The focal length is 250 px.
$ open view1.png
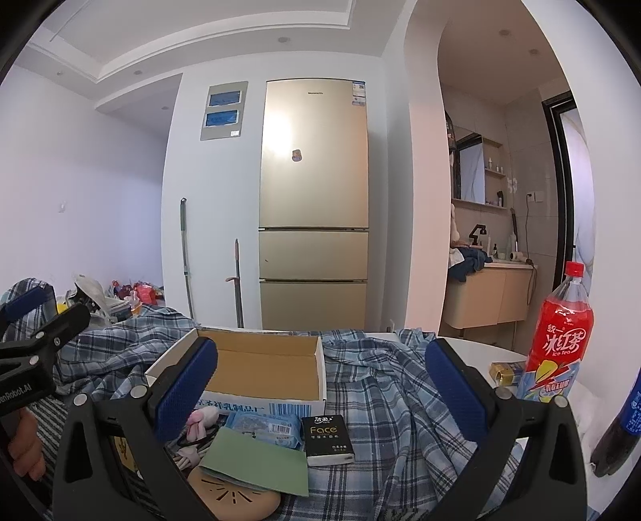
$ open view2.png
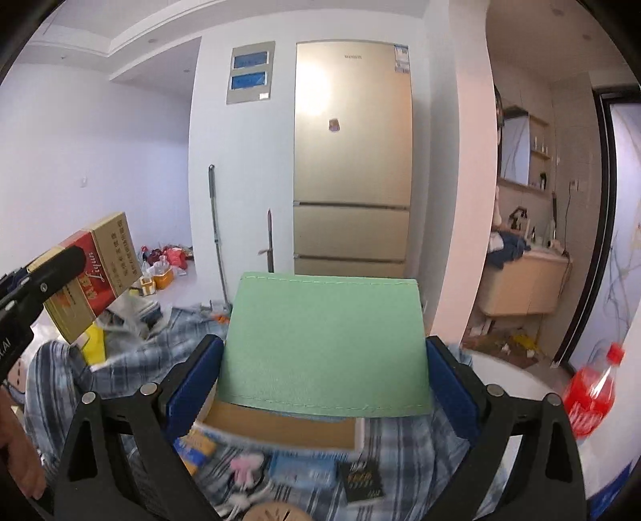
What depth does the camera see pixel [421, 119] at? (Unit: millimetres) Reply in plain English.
Approximately 1283 mm.
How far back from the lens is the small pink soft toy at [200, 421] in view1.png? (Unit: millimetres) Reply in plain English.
Around 200 mm.
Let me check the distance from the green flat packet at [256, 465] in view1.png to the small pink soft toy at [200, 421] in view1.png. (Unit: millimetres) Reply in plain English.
Just about 79 mm.
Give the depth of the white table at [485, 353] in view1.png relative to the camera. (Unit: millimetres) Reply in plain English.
Approximately 400 mm.
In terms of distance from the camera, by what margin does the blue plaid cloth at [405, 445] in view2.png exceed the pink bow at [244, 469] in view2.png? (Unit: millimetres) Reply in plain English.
Looks like 63 mm.
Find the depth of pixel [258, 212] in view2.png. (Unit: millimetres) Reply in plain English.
Approximately 1596 mm.
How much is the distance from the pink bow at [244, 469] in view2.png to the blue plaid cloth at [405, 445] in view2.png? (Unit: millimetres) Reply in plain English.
Close to 221 mm.
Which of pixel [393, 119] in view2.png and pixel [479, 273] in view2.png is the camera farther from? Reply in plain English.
Pixel [479, 273] in view2.png, by depth.
